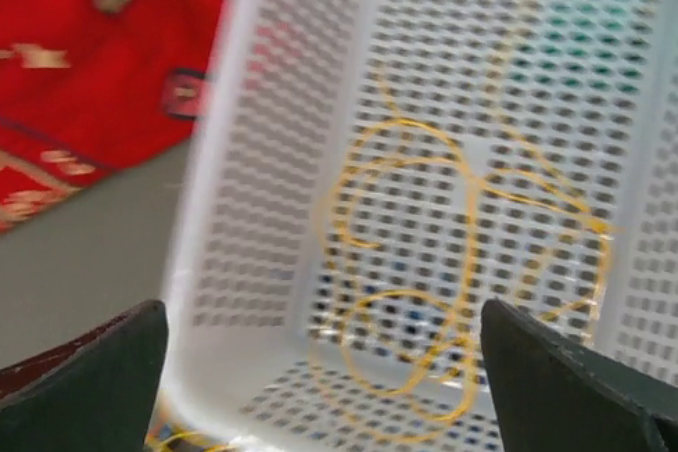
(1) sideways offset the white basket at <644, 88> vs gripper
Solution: Right by 7.4 inches.
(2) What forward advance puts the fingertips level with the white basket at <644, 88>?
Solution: Roughly 7.7 inches.
